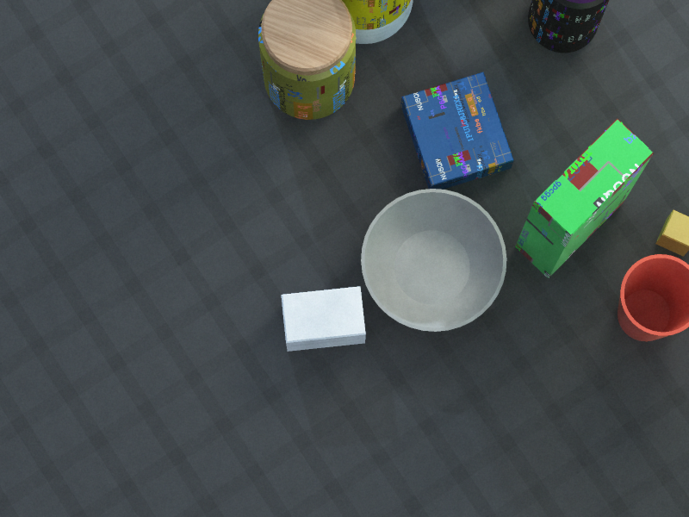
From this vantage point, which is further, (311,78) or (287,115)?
(287,115)

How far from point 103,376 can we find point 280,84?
292mm

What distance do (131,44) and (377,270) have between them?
30.0 centimetres

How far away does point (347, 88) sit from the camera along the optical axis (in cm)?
169.3

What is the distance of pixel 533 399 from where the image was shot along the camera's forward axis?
168.1 centimetres

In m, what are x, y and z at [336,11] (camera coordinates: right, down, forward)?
(-0.007, -0.200, 1.603)

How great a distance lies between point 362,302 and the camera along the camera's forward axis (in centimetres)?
165.0

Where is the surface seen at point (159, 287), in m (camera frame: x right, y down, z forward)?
(-0.159, 0.025, 1.700)

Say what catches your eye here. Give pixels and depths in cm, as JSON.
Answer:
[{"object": "box", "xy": [456, 132], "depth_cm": 169.9}, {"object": "bowl", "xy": [433, 259], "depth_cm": 170.1}]

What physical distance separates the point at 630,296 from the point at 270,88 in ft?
1.172

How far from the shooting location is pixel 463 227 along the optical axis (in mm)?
1698

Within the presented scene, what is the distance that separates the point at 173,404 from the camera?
66.12 inches

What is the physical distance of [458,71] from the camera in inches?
68.48

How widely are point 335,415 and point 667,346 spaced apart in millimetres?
291

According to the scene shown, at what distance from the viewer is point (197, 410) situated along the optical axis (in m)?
1.678

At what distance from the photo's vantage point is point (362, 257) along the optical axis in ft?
5.471

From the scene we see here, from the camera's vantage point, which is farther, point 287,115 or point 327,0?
point 287,115
